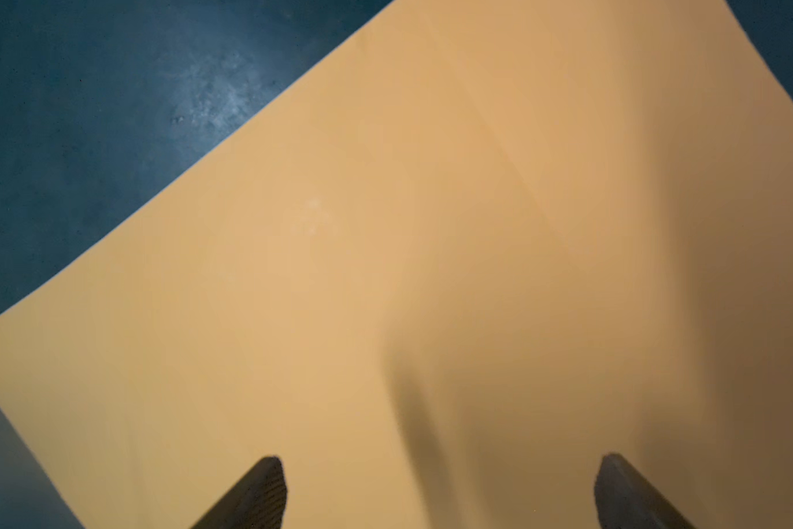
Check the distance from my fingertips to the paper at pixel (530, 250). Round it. 8 centimetres.
